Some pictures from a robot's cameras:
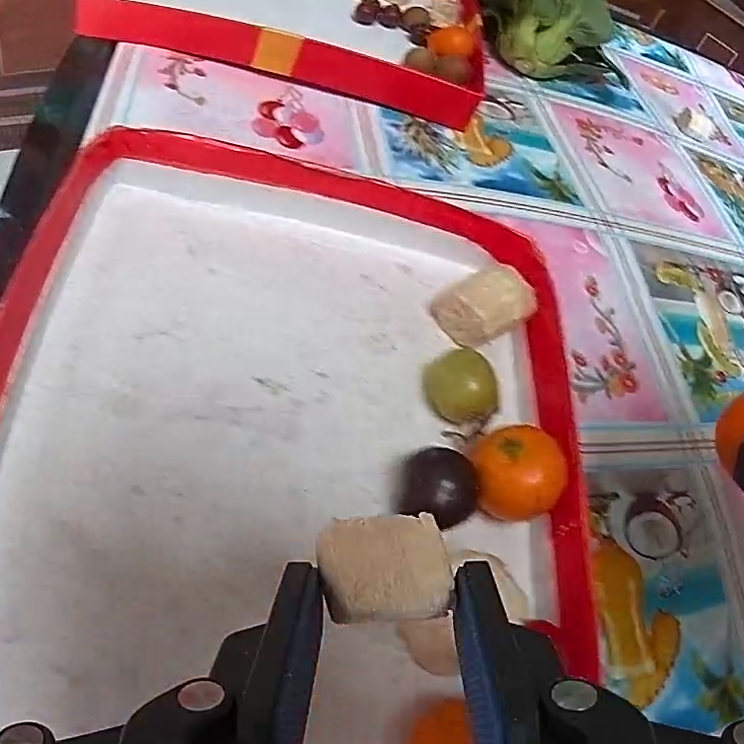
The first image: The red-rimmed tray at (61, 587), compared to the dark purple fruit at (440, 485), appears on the left side in the image.
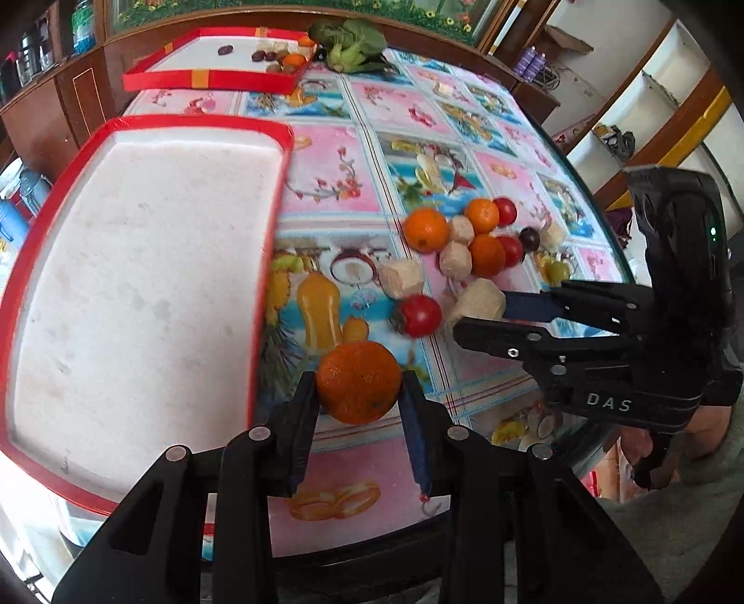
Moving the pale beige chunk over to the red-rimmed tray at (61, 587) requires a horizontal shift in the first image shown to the left.
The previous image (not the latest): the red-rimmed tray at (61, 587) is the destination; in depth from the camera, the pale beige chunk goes closer
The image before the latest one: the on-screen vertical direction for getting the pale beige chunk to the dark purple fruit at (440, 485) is down
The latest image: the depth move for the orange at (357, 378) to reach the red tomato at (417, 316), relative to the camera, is farther
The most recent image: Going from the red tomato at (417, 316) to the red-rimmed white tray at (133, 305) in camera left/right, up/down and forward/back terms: 18 centimeters to the left, 1 centimeter up and 3 centimeters back.
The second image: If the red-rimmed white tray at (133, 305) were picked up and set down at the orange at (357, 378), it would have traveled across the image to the right.
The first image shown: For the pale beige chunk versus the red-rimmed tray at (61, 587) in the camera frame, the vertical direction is up.
